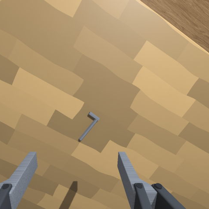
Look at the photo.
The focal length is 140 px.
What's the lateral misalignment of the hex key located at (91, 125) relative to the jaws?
Right: 1.9 centimetres.
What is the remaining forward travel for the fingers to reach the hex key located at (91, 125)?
~9.6 centimetres.
